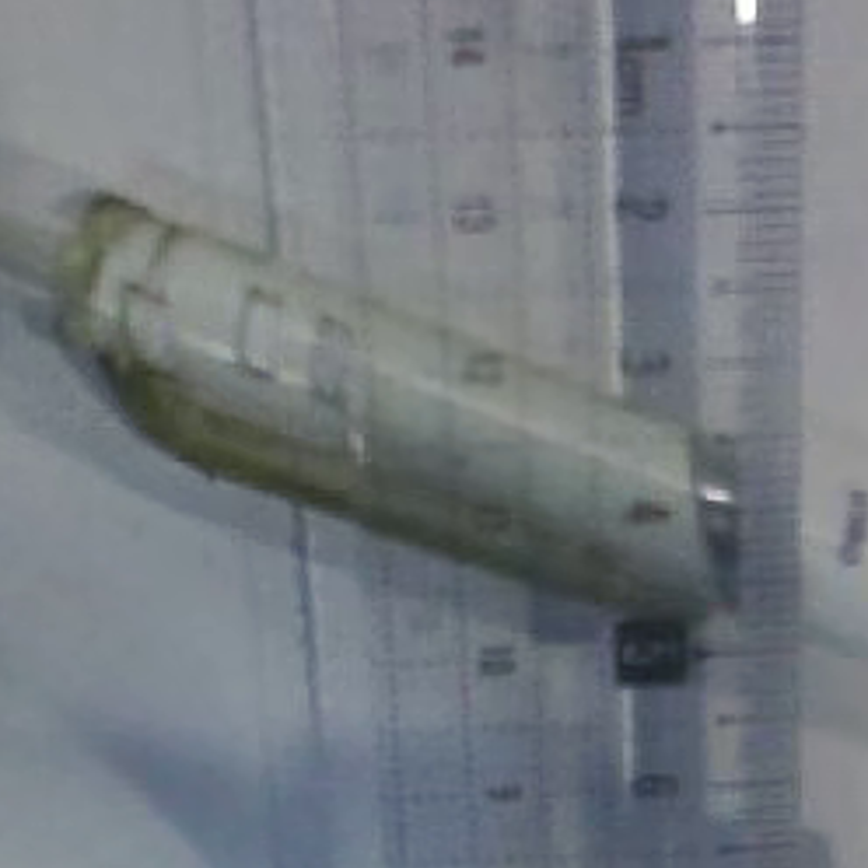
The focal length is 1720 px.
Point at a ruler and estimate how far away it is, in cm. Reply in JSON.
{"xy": [530, 43], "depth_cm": 11.5}
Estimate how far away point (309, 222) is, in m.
0.117
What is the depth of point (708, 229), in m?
0.118
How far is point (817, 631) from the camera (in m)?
0.123
